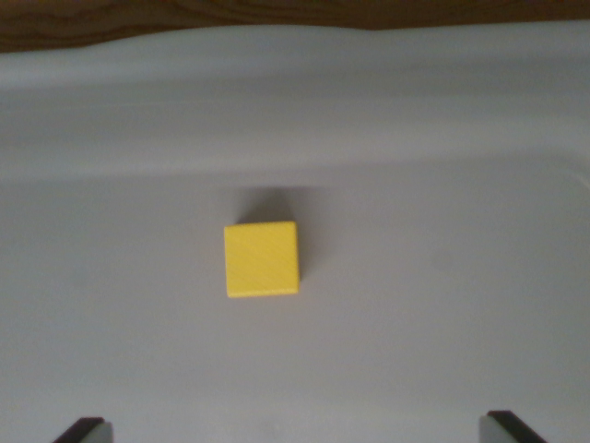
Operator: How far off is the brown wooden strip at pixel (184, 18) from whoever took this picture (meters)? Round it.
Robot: 0.39 m.
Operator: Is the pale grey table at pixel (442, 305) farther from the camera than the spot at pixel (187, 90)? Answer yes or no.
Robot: Yes.
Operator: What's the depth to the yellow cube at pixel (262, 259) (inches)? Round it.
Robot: 13 in.
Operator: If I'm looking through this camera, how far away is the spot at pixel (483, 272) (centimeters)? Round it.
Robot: 38 cm.
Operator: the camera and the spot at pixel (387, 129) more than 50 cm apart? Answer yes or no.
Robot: No.
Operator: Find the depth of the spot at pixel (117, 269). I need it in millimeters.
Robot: 385 mm.
